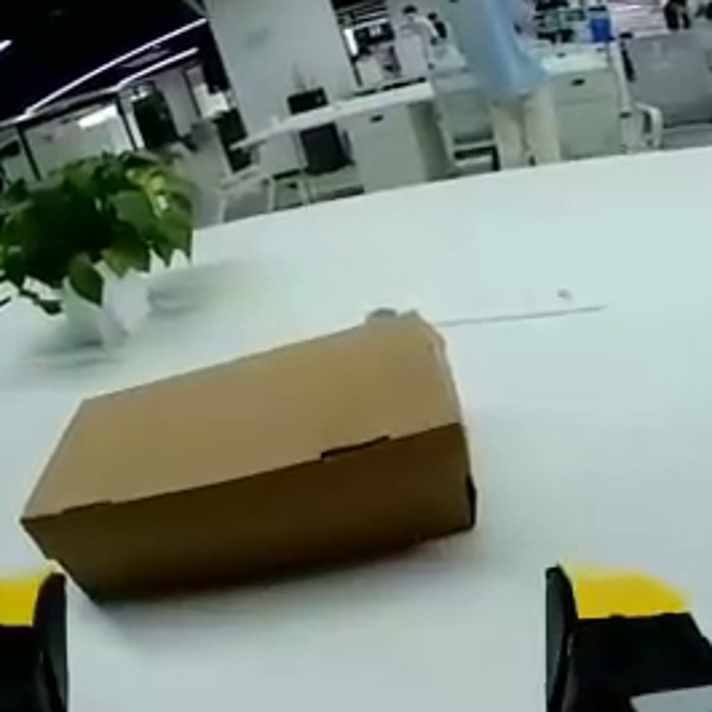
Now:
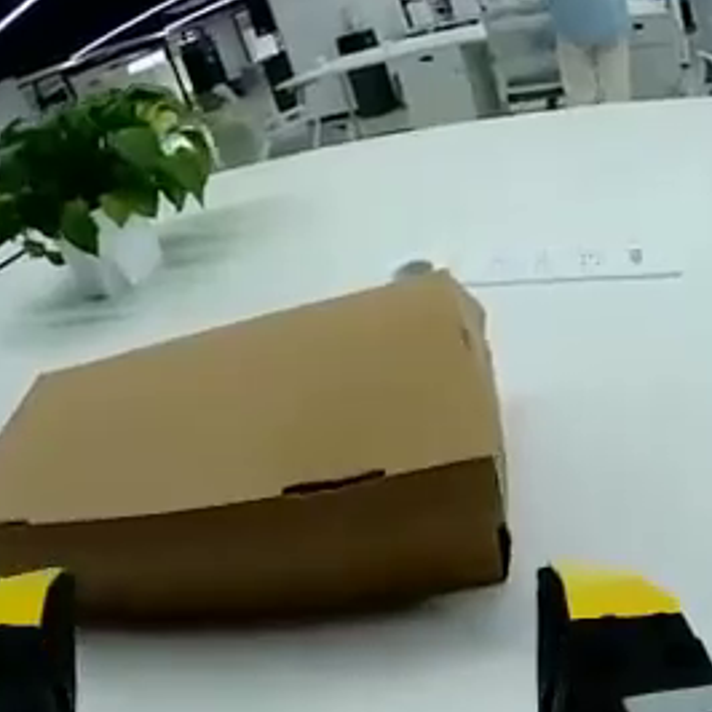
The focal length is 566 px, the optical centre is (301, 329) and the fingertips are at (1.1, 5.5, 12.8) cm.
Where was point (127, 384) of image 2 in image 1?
[154, 404]
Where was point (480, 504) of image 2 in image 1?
[451, 462]
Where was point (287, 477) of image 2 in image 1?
[321, 447]
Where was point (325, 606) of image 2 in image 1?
[336, 557]
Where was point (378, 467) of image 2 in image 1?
[384, 434]
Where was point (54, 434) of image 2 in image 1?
[105, 443]
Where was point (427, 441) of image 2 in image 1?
[415, 420]
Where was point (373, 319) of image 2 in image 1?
[358, 349]
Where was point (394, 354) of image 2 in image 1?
[386, 369]
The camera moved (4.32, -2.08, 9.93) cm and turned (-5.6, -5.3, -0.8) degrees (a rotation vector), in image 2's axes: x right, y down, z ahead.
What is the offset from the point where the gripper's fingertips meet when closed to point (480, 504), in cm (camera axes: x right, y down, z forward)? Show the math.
Same point in image 1: (451, 462)
Lens distortion: large, but it mostly cancels out here
Corrected for the turn = (451, 462) rotated by (5.6, 5.3, 0.8) degrees = (504, 410)
Disparity in y = 410 - 504 = -94 px
Pixels from centre = 410 - 329 = 81 px
Depth = (focal length × move down - pixels from centre × move ahead) / disparity = (566 × (-2.08) - 81 × 9.93) / (-94) = (-1177.28 - 804.33) / (-94) = -1981.61 / (-94) = 21.1 cm
Right of the camera ≈ 7.2 cm
Down from the camera ≈ 7.0 cm
From the fingertips = (right, down, depth) - fingertips = (7.2, 7.0, 21.1) - (1.1, 5.5, 12.8) = (6.1, 1.5, 8.3) cm
Would closing now pinch that exact spot? no
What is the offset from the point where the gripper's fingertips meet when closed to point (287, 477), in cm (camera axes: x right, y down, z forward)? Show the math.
Same point in image 1: (321, 447)
Lens distortion: small
Corrected for the turn = (321, 447) rotated by (5.6, 5.3, 0.8) degrees = (372, 391)
Disparity in y = 391 - 477 = -86 px
Pixels from centre = 391 - 329 = 62 px
Depth = (focal length × move down - pixels from centre × move ahead) / disparity = (566 × (-2.08) - 62 × 9.93) / (-86) = (-1177.28 - 615.66) / (-86) = -1792.94 / (-86) = 20.8 cm
Right of the camera = (x - centre x) × depth / focal length = (287 - 301) × 20.8 / 566 = -0.5 cm
Down from the camera = (y - centre y) × depth / focal length = (477 - 329) × 20.8 / 566 = 5.4 cm
From the fingertips = (right, down, depth) - fingertips = (-0.5, 5.4, 20.8) - (1.1, 5.5, 12.8) = (-1.6, -0.1, 8.0) cm
Would closing now pinch that exact spot? no
